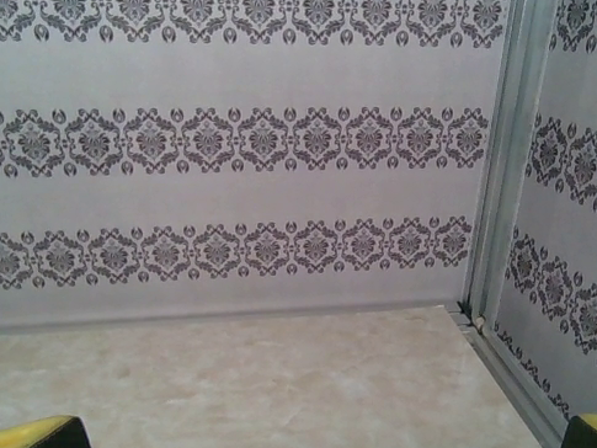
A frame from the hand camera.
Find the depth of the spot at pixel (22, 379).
around 0.480 meters
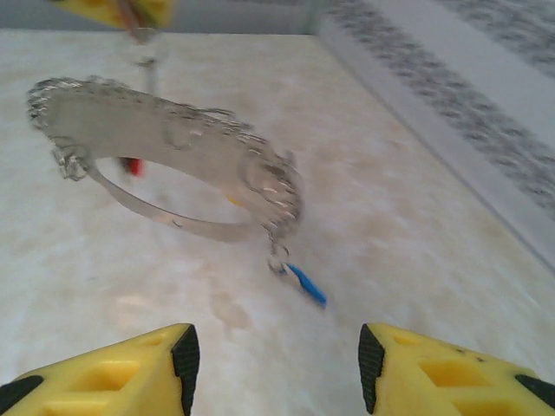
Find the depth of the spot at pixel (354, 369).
around 0.310 meters
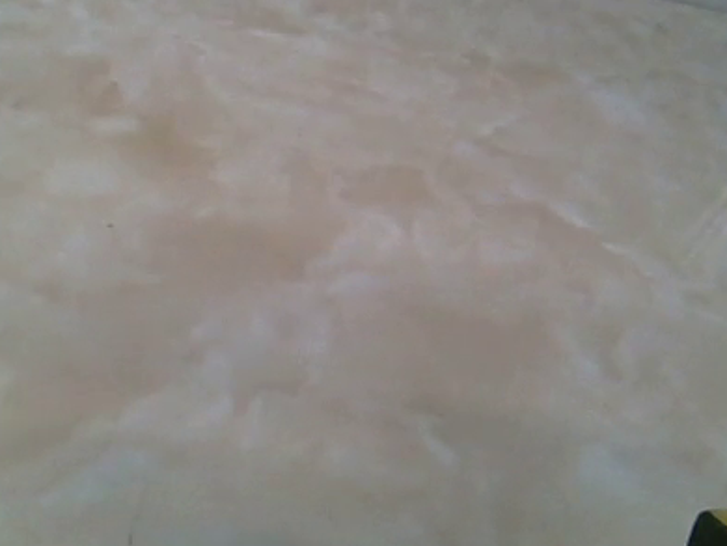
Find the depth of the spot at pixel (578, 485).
around 0.208 meters
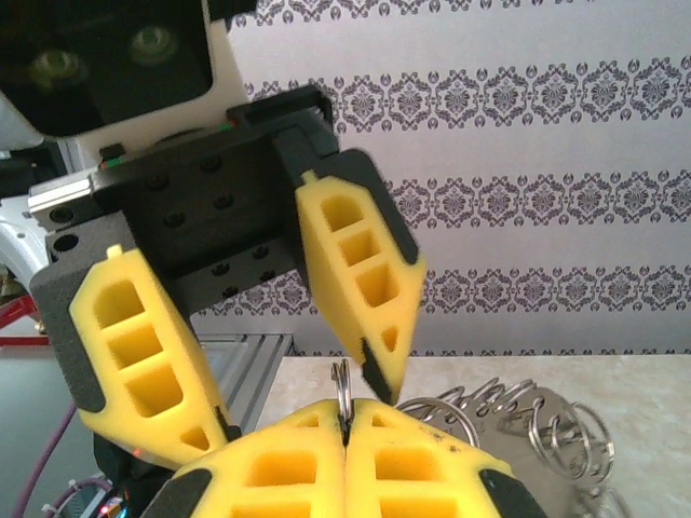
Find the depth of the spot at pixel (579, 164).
around 0.555 meters
